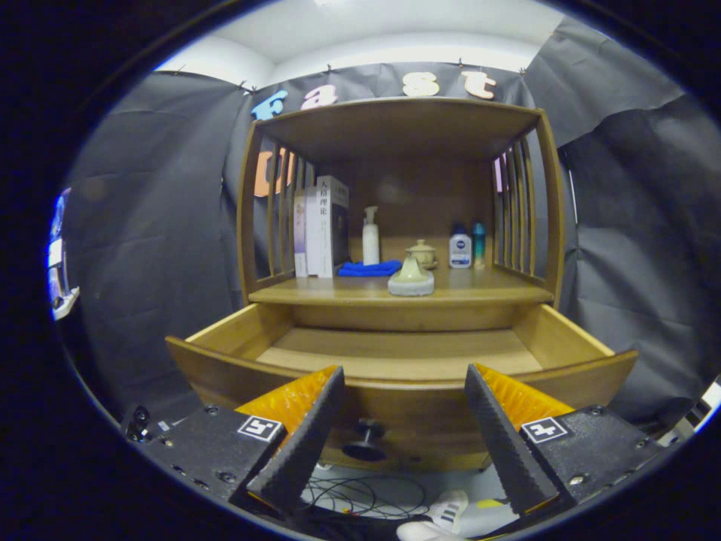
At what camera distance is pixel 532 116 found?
0.255 metres

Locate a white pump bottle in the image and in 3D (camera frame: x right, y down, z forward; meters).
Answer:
(371, 237), at (0.028, -0.103, 0.649)

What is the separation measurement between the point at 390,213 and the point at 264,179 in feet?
2.703

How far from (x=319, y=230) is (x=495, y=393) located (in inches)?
20.59

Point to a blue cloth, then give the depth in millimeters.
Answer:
(369, 270), 560 millimeters

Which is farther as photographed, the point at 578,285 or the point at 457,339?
the point at 578,285

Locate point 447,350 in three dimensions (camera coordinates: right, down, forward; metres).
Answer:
(0.146, 0.162, 0.382)

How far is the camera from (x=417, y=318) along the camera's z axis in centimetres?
47.0

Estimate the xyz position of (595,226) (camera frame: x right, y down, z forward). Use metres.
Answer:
(0.871, -0.207, 0.572)

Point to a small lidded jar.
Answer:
[422, 255]

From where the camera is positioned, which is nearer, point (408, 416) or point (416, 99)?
point (408, 416)

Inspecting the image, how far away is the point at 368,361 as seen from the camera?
0.374m

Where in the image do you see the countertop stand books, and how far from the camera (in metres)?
(321,225), 0.552 metres

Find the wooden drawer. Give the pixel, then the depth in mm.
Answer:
[404,394], 137 mm

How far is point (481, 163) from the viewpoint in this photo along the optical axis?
58.6cm

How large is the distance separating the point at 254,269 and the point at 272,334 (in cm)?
14.9

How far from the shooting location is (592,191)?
1.824ft

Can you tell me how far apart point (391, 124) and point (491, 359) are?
540mm

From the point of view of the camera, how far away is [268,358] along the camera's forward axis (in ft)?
1.273

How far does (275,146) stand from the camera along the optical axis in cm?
46.6

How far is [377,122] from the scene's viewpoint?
15.57 inches

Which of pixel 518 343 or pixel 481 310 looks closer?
pixel 518 343

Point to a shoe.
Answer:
(450, 512)
